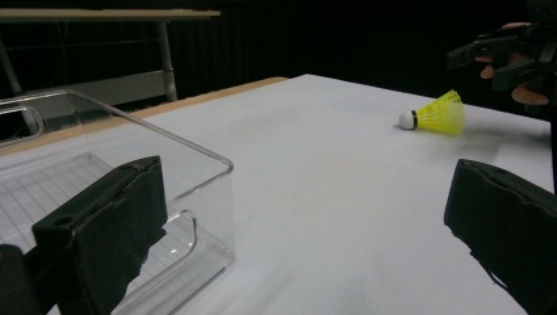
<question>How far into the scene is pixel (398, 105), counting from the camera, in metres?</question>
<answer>0.542 metres.</answer>
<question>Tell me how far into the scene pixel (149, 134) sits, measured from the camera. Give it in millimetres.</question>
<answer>225 millimetres.</answer>
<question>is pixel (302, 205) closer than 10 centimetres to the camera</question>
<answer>Nope.</answer>
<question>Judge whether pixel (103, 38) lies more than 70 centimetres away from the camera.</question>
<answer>Yep.</answer>
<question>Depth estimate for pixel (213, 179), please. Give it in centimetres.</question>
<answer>15.6 centimetres.</answer>
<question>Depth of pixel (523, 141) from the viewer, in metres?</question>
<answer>0.418 metres.</answer>
